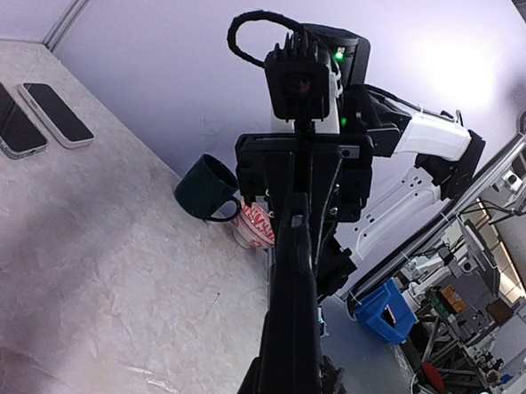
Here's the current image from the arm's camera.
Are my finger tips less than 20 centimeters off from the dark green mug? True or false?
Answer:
false
